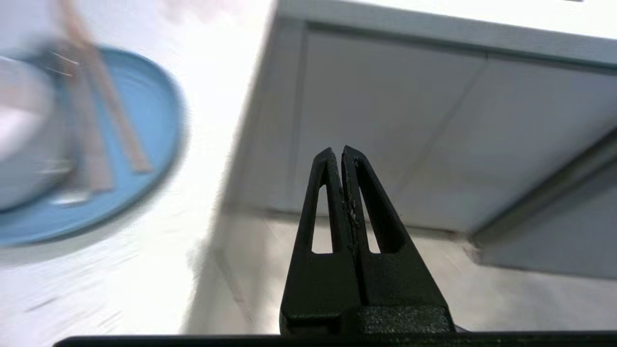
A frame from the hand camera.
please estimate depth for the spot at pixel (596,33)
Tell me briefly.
The camera sees the spot at pixel (596,33) at a depth of 17.9 inches.
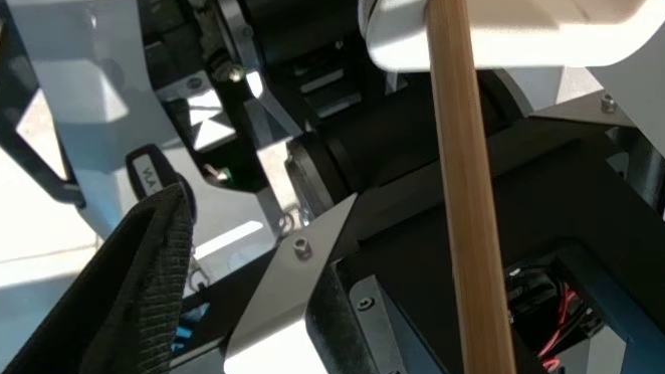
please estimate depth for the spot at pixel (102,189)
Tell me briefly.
The camera sees the spot at pixel (102,189) at a depth of 24.1 inches.
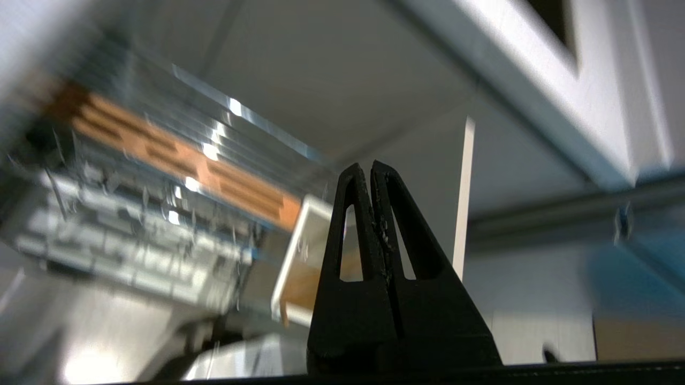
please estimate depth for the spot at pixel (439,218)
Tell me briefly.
The camera sees the spot at pixel (439,218) at a depth of 15.6 inches.
